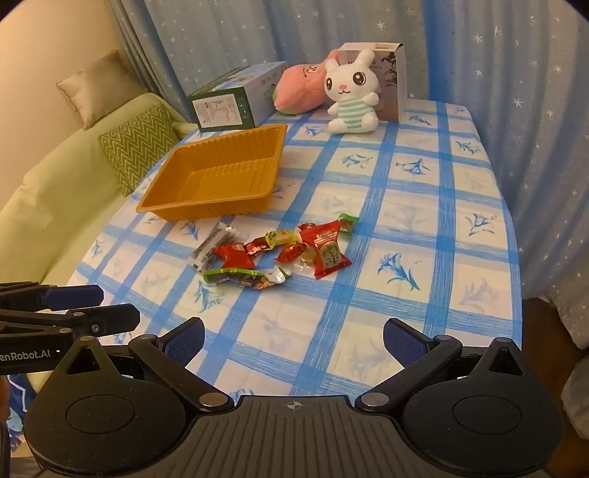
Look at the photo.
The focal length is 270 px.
Input: depth from camera for the surface at (176, 115)
Output: about 138.1 centimetres
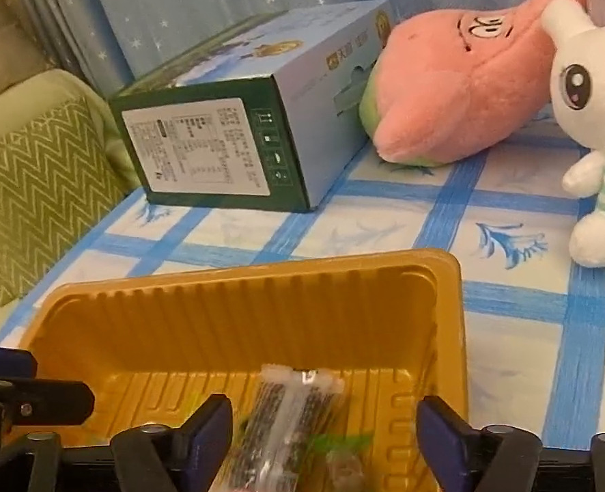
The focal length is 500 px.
Input: depth from camera for the surface at (494, 401)
Output: about 25.1 centimetres
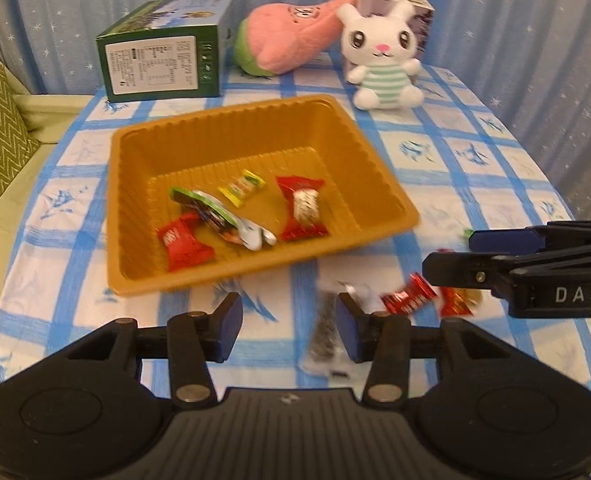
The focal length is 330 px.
Input: depth from camera for the surface at (395, 154)
Output: about 43.3 centimetres
